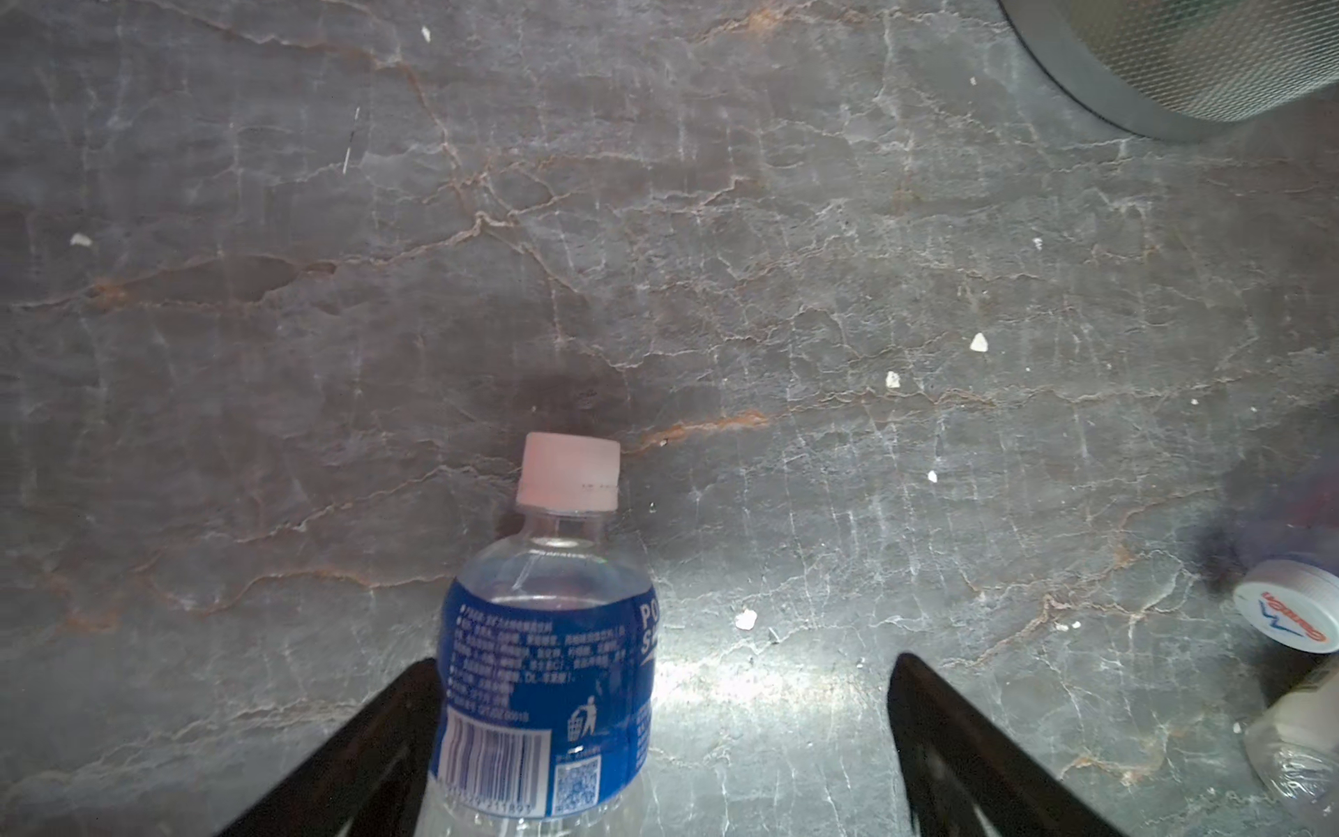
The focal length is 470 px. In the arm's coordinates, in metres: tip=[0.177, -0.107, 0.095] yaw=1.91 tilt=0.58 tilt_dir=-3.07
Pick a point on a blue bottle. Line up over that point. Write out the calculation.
Blue bottle: at (542, 653)
Going straight down, the gripper lands at: (638, 629)
Offset right in the image ~ -0.025 m
Offset up in the image ~ -0.002 m
Image right, in the arm's axes = (cos(yaw), sin(yaw)) = (cos(1.91), sin(1.91)) = (-0.333, 0.943)
Image up, in the arm's axes = (-sin(yaw), cos(yaw)) = (-0.943, -0.333)
Move = offset right * image right + offset up * image up = -0.025 * (-0.333, 0.943) + (-0.002) * (-0.943, -0.333) = (0.010, -0.023) m
Target = tip + move = (0.177, -0.107) + (0.010, -0.023) = (0.187, -0.130) m
Length of the move = sqrt(0.010**2 + (-0.023)**2) = 0.025 m
Lined up before the move (within 0.02 m)? 0.025 >= 0.02, so no
